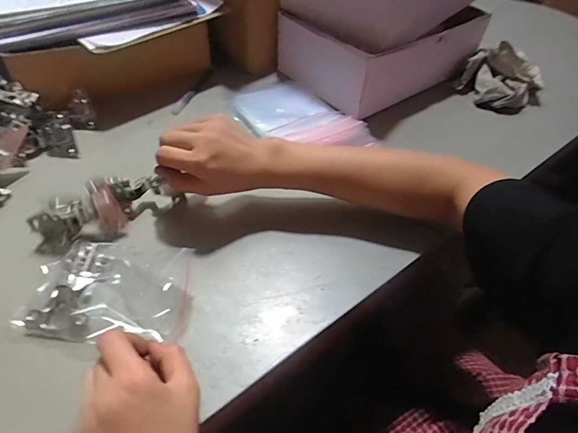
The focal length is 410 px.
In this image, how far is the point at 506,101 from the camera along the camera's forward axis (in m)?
0.66

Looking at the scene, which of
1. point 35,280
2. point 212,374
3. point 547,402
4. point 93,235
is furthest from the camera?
point 93,235

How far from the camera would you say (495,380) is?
57.2cm

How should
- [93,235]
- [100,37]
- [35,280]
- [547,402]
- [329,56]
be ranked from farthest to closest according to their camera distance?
1. [329,56]
2. [100,37]
3. [93,235]
4. [35,280]
5. [547,402]

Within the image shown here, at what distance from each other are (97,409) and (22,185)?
0.34 meters

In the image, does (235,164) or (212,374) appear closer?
(212,374)

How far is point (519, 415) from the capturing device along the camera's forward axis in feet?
0.84

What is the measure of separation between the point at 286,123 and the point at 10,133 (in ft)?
1.17

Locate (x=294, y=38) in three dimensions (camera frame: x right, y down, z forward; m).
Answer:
(0.008, -0.285, 0.662)

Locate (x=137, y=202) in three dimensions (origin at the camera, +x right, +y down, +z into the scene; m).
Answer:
(-0.177, -0.016, 0.484)

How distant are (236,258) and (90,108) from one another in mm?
328

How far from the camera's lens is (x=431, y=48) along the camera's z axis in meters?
0.64

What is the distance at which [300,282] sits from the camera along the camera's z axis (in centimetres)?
44.0

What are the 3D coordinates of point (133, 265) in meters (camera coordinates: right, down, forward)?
(-0.164, 0.052, 0.439)

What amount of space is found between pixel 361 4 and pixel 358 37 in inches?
2.73

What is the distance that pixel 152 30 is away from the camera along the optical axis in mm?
589

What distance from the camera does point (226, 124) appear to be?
44.5 cm

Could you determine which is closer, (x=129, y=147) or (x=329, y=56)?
(x=129, y=147)

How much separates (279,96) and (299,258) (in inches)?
12.36

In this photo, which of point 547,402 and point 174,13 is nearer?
point 547,402

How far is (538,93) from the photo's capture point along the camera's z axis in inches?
27.33

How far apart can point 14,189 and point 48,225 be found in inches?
4.43

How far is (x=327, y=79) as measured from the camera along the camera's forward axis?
67.7cm
